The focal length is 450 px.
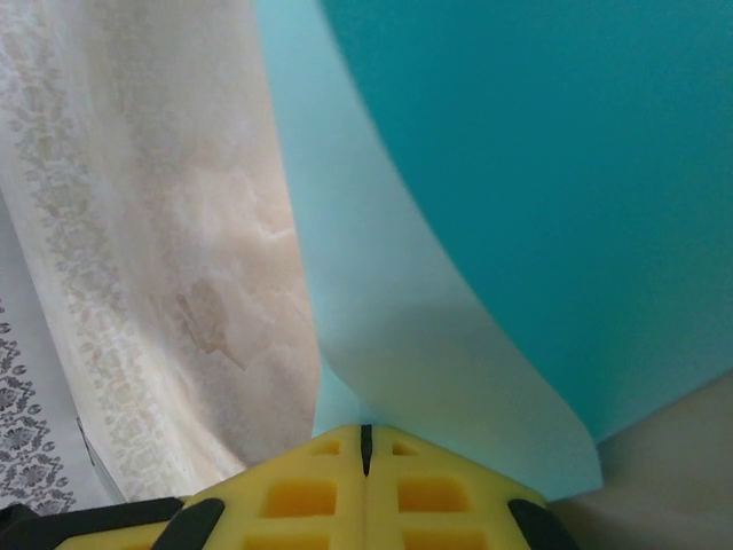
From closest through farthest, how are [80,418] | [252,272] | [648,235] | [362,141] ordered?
1. [648,235]
2. [362,141]
3. [252,272]
4. [80,418]

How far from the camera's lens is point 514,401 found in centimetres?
6.5

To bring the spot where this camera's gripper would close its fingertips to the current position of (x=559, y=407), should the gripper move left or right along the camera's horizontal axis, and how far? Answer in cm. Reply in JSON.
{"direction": "right", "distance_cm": 2.5}

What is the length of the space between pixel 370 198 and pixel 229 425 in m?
0.121

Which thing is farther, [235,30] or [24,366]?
[24,366]

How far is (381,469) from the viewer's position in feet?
0.233

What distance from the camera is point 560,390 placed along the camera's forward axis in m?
0.059

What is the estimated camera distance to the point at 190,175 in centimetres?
12.5

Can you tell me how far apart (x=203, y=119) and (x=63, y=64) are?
124mm

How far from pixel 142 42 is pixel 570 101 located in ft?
0.401

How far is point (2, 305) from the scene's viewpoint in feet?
1.810

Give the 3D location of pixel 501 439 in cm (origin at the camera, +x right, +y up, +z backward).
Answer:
(2.1, -2.5, -6.9)

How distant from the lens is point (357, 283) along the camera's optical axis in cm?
8.3

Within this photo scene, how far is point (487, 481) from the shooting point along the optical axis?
6.7 cm

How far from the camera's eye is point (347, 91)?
0.069 metres

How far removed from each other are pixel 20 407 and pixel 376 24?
718mm

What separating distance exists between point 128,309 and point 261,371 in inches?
5.20

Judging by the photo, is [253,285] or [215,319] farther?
[215,319]

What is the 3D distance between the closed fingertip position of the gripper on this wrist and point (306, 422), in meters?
0.028

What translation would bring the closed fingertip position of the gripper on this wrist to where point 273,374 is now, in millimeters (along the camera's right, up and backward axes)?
(-26, 10, -29)

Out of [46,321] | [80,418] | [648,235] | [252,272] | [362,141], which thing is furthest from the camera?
[80,418]

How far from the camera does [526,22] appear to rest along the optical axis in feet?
0.158

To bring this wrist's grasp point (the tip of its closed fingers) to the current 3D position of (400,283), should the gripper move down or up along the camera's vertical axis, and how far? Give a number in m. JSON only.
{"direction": "up", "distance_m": 0.035}

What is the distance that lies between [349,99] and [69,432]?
0.733m

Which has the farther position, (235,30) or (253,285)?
(253,285)

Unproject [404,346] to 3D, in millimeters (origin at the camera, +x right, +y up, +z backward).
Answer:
(7, -12, -78)

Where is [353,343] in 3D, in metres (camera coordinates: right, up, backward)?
(-0.003, -0.013, -0.089)
